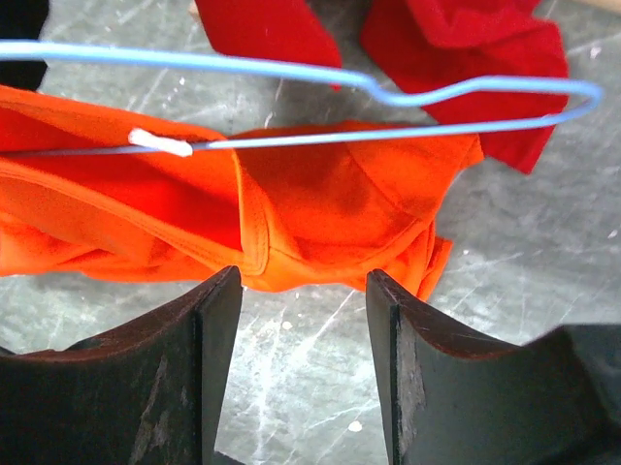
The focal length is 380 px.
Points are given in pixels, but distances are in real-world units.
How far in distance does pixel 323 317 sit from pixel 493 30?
25.6 cm

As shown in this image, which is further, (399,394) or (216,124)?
(216,124)

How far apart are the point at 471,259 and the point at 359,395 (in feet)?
0.51

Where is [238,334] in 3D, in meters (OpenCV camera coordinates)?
(-0.075, 0.098, 0.357)

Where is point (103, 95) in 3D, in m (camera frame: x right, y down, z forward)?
(-0.226, -0.142, 0.398)

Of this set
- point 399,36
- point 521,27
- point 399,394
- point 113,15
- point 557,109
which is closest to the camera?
point 399,394

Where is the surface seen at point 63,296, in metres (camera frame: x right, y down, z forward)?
(-0.262, 0.069, 0.389)

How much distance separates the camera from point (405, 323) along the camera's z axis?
0.09 m

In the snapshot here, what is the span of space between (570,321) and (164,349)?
1.117 feet

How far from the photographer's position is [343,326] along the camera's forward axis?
34.2 cm

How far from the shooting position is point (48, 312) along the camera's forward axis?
15.37 inches

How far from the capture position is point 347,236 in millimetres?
285

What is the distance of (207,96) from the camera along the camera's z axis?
37.9 cm

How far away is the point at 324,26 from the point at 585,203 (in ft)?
0.93

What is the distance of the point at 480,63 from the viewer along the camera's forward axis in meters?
0.33

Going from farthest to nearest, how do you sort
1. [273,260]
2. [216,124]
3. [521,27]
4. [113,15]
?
[113,15], [216,124], [521,27], [273,260]

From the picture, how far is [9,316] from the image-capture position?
39.8cm

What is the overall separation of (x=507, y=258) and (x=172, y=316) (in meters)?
0.30

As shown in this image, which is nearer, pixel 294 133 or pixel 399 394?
pixel 399 394

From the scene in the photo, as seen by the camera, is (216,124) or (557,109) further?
(216,124)

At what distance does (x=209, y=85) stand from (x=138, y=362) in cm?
36.4

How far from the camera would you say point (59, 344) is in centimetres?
38.6

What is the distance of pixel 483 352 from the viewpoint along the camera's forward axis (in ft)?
0.23
